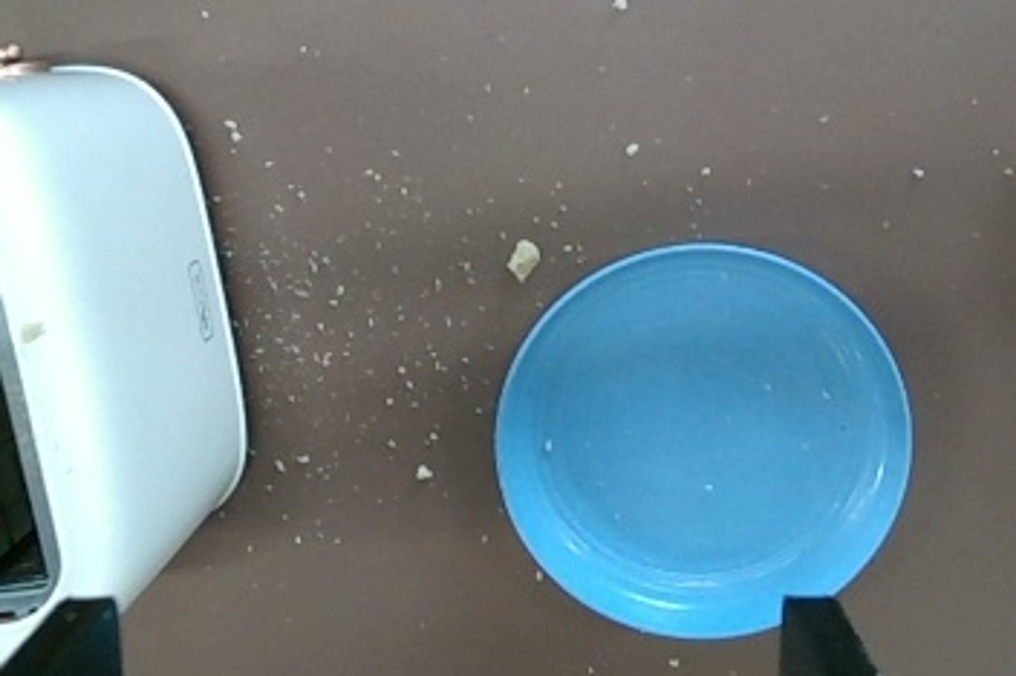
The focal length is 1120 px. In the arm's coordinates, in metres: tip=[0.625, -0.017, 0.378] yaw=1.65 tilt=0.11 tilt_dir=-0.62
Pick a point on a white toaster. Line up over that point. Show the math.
White toaster: at (96, 244)
Spot straight below the gripper: (561, 189)
Gap right in the picture ≈ -0.171 m
Gap up in the picture ≈ 0.003 m
Picture right, in the arm's axes = (cos(yaw), sin(yaw)) = (cos(1.65), sin(1.65)) = (-0.079, 0.997)
Picture up, in the arm's axes = (-sin(yaw), cos(yaw)) = (-0.997, -0.079)
Move = gap right · picture right + gap up · picture up = -0.171 · (-0.079, 0.997) + 0.003 · (-0.997, -0.079) = (0.011, -0.171) m
Goal = tip + move = (0.625, -0.017) + (0.011, -0.171) = (0.636, -0.188) m
Distance to move = √(0.011² + (-0.171)²) = 0.171 m
Lined up to begin with (within 0.02 m)? 0.171 ≥ 0.02, so no
